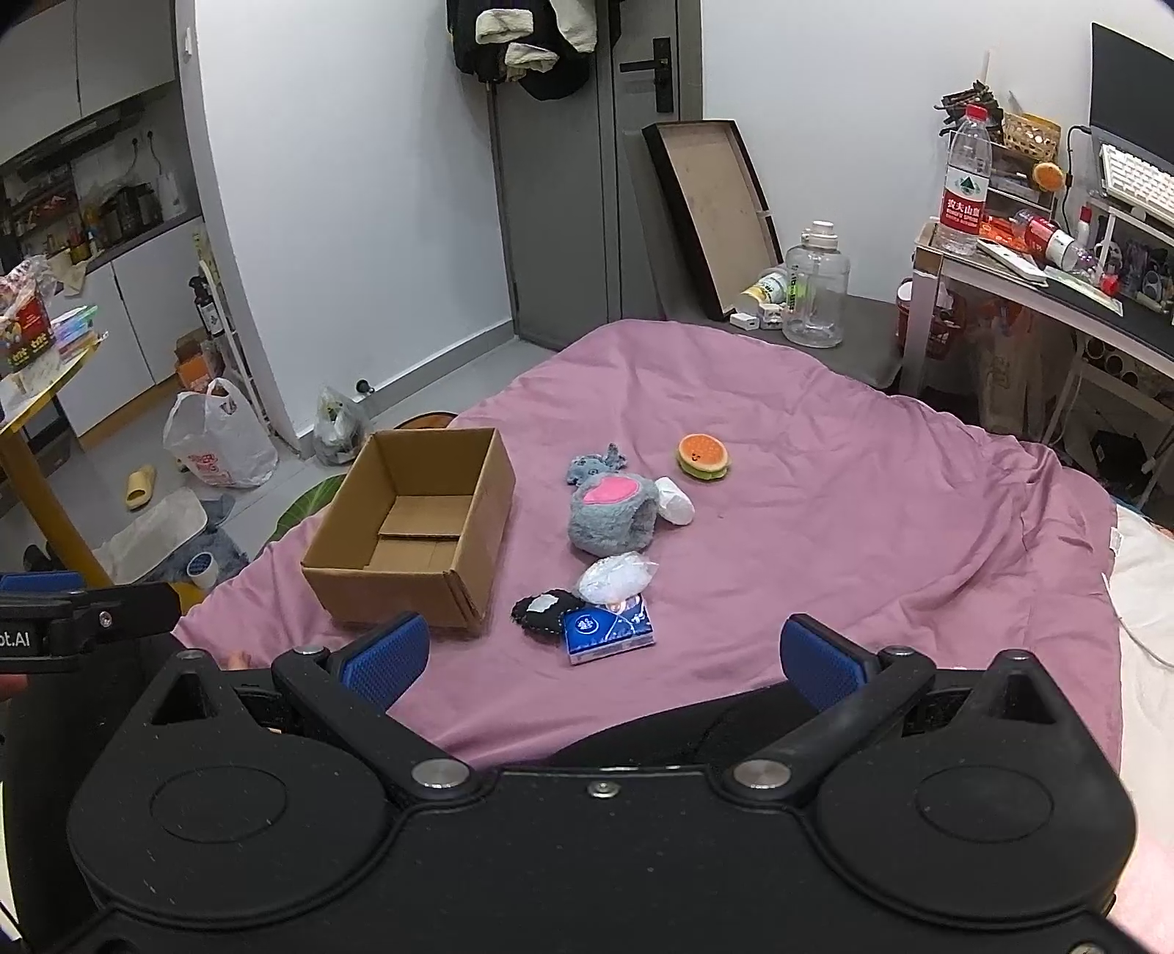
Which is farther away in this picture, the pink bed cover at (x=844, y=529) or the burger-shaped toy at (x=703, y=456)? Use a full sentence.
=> Between the pink bed cover at (x=844, y=529) and the burger-shaped toy at (x=703, y=456), the object deeper in the scene is the burger-shaped toy.
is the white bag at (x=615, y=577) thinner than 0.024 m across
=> No.
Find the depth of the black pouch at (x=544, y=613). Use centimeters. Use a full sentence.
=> From the viewpoint of this photo, the black pouch at (x=544, y=613) is 47.4 cm away.
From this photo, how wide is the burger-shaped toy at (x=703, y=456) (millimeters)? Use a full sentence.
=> Side to side, the width of the burger-shaped toy at (x=703, y=456) is about 63 mm.
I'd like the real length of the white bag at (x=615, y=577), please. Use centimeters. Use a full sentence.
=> The actual length of the white bag at (x=615, y=577) is close to 7.0 cm.
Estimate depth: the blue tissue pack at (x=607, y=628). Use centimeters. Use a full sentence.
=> The camera sees the blue tissue pack at (x=607, y=628) at a depth of 45.1 cm.
